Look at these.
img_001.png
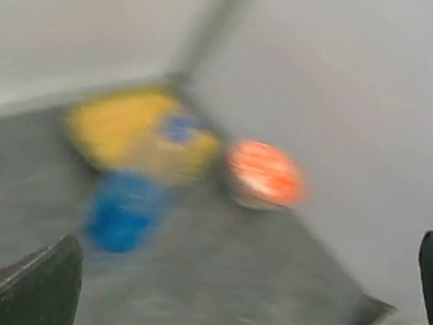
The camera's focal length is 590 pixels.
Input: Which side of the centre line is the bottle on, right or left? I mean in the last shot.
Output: Left
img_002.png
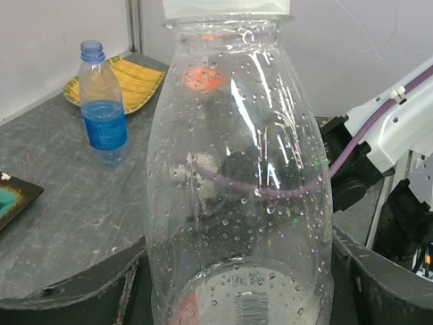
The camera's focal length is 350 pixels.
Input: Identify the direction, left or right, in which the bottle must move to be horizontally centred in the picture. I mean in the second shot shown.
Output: Right
